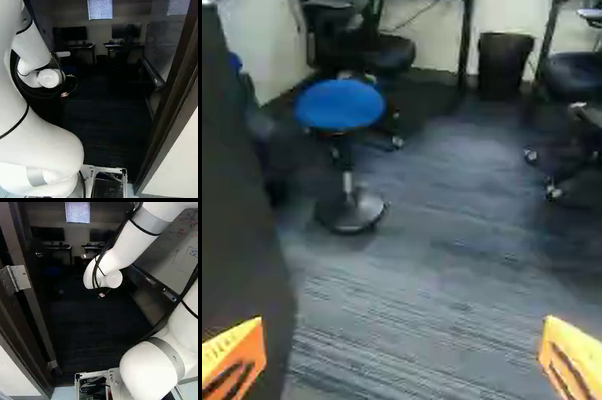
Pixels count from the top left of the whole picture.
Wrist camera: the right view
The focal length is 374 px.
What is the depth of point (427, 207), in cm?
176.4
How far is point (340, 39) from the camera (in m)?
1.960
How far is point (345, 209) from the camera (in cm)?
162.2
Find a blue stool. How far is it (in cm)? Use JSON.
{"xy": [338, 103], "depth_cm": 133.5}
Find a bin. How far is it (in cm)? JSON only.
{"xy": [505, 63], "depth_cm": 250.3}
